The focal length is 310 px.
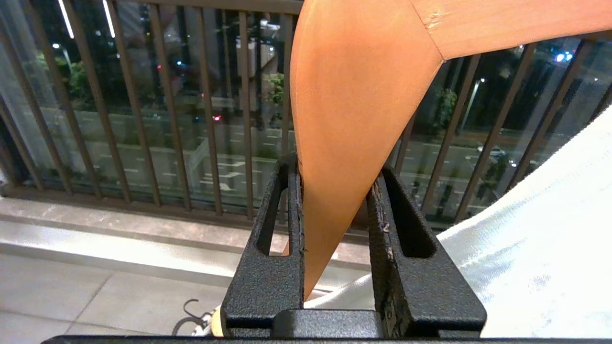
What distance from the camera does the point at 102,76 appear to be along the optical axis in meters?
0.982

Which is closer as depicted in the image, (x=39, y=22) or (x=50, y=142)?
(x=39, y=22)

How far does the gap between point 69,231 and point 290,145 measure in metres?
1.021

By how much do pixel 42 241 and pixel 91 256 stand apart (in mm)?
223

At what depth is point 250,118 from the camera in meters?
1.003

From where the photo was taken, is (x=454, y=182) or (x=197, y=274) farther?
(x=197, y=274)

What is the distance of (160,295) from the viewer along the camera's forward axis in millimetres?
1264

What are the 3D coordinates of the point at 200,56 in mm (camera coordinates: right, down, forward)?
(-322, -348, 908)

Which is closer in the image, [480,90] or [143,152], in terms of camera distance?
[480,90]

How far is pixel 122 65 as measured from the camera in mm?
947

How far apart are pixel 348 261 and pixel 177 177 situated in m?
0.721

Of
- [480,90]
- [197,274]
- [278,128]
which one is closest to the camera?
[480,90]

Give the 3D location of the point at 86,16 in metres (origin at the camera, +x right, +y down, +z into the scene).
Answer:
(-0.645, -0.455, 0.884)

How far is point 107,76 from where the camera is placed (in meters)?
0.981

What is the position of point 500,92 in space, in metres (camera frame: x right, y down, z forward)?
(0.534, -0.227, 0.862)

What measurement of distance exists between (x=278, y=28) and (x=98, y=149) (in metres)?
0.824

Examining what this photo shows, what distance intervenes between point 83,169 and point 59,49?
0.470 metres

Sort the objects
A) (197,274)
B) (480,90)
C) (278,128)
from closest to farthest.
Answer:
(480,90), (278,128), (197,274)

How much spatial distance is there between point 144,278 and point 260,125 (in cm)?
87.5

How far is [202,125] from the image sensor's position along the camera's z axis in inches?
41.14

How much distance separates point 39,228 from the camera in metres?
1.283

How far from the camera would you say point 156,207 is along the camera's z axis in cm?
122.6

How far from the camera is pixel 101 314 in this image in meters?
1.182
